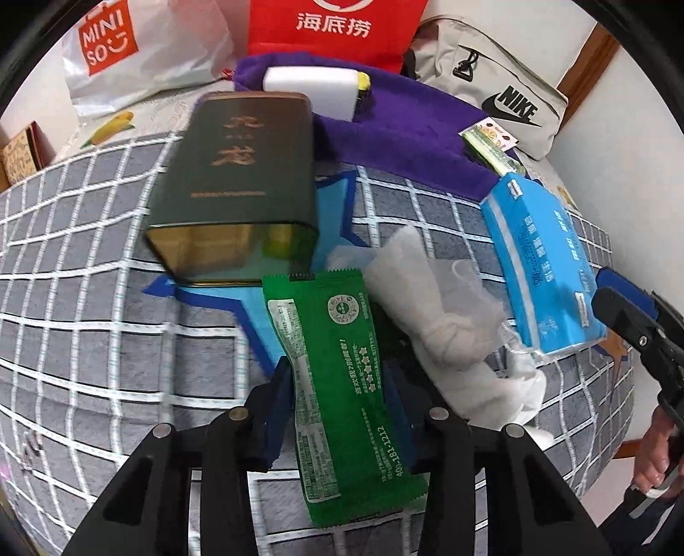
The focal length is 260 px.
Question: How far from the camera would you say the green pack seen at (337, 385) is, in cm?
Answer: The green pack seen at (337, 385) sits about 11.3 centimetres away.

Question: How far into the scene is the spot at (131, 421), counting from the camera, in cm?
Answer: The camera is 9.7 centimetres from the spot at (131, 421).

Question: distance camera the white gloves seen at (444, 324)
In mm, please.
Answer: 125 millimetres from the camera.

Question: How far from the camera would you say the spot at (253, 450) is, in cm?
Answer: Its depth is about 6.5 centimetres.

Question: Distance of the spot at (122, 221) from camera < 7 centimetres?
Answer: No.

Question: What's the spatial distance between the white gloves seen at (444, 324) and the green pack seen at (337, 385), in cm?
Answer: 6.1 centimetres

